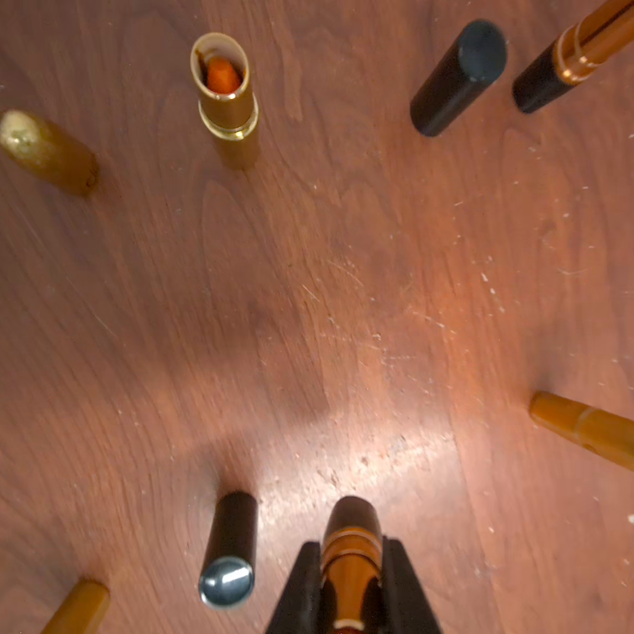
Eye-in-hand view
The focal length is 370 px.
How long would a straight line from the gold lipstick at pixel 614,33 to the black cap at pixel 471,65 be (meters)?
0.058 m
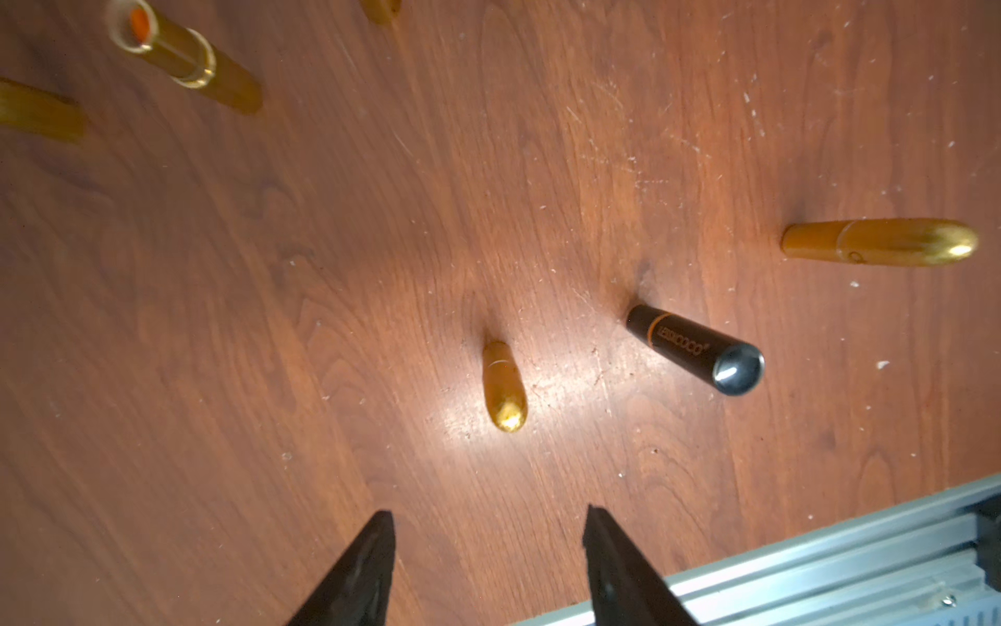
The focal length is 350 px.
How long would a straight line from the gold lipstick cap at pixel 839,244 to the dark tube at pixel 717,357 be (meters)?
0.101 m
